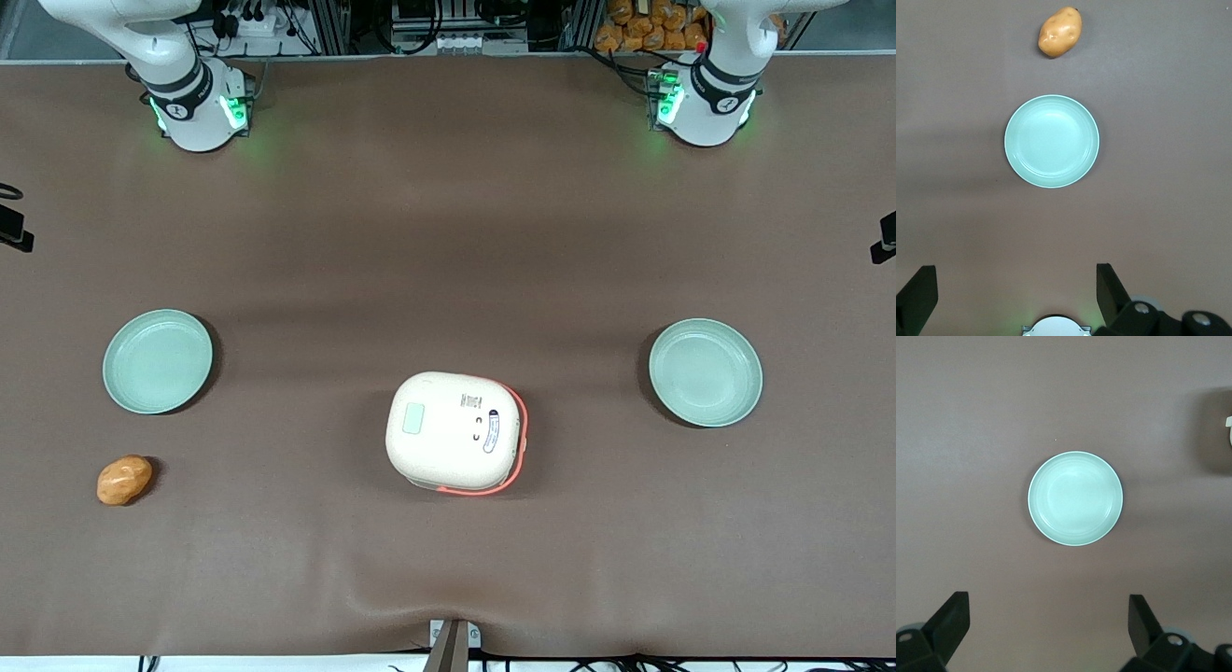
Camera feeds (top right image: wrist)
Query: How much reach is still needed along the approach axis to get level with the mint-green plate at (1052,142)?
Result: 438 millimeters
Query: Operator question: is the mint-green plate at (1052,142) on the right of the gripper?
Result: Yes
